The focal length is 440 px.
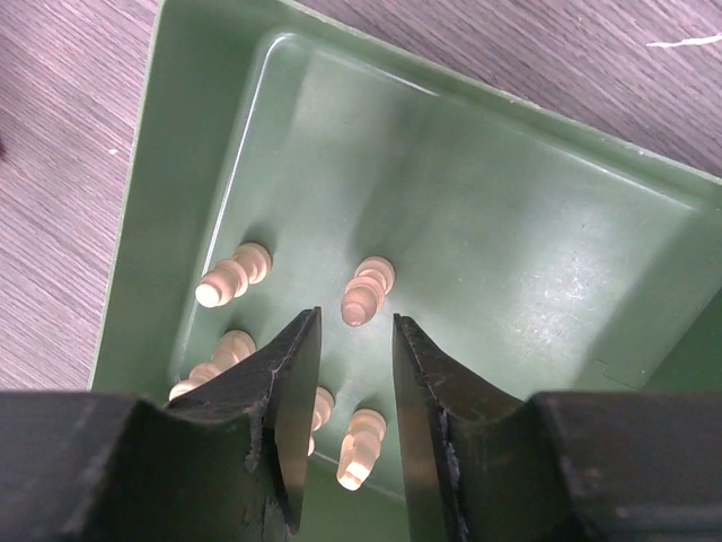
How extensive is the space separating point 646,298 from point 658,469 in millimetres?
159

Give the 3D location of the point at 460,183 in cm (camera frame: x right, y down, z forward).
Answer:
(3.6, -3.2, 16.4)

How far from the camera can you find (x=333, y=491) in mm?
206

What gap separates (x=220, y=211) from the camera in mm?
185

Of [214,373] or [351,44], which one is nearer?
[351,44]

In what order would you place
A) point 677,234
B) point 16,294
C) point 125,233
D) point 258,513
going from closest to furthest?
point 258,513, point 125,233, point 677,234, point 16,294

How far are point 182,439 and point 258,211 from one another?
146 millimetres

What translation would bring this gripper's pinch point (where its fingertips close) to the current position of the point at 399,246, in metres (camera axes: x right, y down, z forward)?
(0.018, -0.027, 0.027)

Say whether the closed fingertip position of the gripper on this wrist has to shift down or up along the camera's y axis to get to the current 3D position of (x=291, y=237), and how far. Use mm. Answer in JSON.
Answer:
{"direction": "up", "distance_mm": 32}

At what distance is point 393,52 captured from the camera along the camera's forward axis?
10.6 centimetres

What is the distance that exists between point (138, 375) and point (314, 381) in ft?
0.325

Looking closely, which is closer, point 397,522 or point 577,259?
point 577,259

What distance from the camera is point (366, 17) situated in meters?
0.154

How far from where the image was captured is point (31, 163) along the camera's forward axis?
0.197 m

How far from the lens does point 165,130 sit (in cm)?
13.0

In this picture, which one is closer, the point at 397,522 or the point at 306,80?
the point at 306,80

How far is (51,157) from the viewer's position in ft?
0.638

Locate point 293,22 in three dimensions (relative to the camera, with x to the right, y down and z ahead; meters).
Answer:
(-0.023, -0.082, 0.145)

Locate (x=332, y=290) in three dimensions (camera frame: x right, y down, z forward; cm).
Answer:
(-1.3, 0.9, 18.8)

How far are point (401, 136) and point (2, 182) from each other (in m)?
0.186

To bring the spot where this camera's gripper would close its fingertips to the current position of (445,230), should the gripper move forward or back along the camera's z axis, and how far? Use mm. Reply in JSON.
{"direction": "forward", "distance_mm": 21}

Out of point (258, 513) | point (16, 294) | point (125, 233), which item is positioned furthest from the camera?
point (16, 294)

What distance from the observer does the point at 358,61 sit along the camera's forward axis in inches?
6.13

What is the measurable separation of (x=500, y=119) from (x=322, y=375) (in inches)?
5.13

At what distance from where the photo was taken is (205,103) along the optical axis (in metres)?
0.145

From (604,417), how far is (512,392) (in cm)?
16.6

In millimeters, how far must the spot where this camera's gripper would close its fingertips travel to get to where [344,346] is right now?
49
